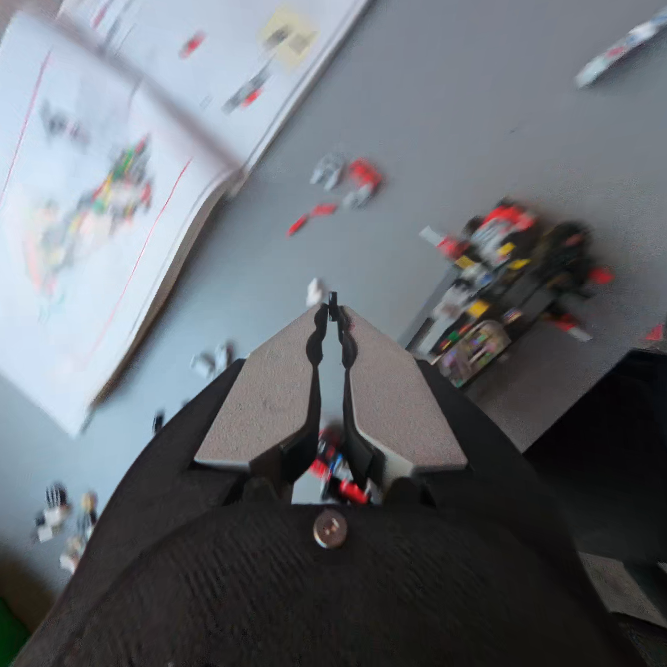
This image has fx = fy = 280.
Of the point at 581,369 and the point at 142,350, the shallower in depth is the point at 581,369.
The real-world distance between the point at 37,351 and the point at 483,77 is approximately 416 mm.
The distance from the camera to the point at 227,62 comes out to 206 mm.
Along the camera's viewing axis, the point at 196,319 is 236 mm out.
Measured from the camera, the point at 483,77 is 195 mm away.
The estimated distance from the point at 8,592 to the point at 581,369 is 575 mm.
The point at 8,592 and the point at 37,351 differ in depth, and the closer of them is the point at 37,351.
